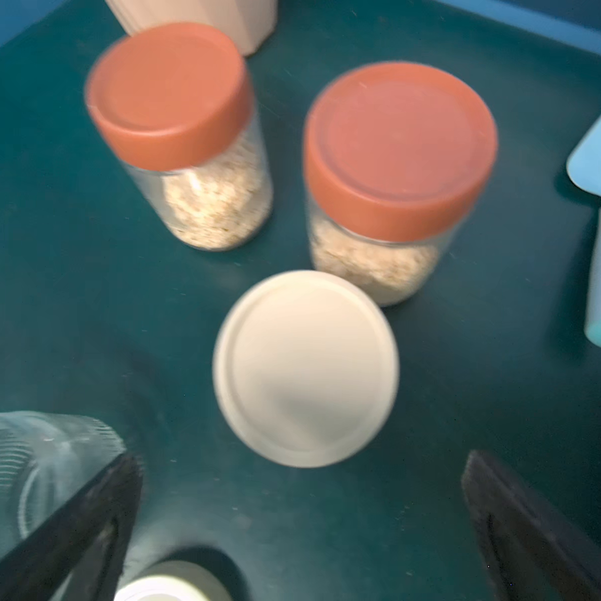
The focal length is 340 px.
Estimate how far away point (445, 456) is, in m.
0.195
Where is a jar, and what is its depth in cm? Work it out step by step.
Pixel: (171, 103)
Opposite edges: (130, 174), (254, 96)
Apparent size = √((254 - 130)² + (174 - 96)²) = 146 px
True size ≈ 7.6 cm
Distance = focal length · true size / apparent size = 340 · 7.6 / 146 = 17.7 cm
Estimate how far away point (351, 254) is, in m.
0.169
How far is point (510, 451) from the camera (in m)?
0.194
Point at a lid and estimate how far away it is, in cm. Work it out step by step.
Pixel: (401, 130)
Opposite edges: (304, 147), (495, 156)
Apparent size = √((495 - 304)² + (156 - 147)²) = 191 px
True size ≈ 7.8 cm
Distance = focal length · true size / apparent size = 340 · 7.8 / 191 = 13.9 cm
